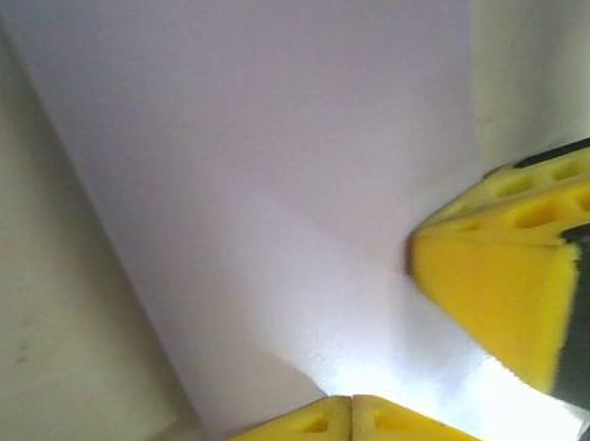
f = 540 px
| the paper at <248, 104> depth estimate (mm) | 85 |
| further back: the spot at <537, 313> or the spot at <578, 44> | spot at <578, 44> |
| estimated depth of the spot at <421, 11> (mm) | 105 |
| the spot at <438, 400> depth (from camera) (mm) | 161 |
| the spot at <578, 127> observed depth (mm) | 175 |
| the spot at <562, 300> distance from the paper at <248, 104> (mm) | 67 |
